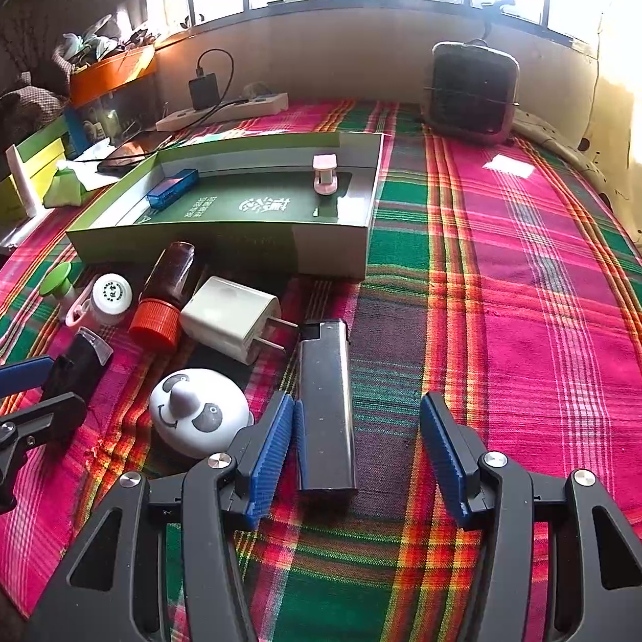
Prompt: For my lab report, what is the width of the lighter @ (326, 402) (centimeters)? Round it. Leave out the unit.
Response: 2

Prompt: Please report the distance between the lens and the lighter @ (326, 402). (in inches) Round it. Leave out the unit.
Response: 5

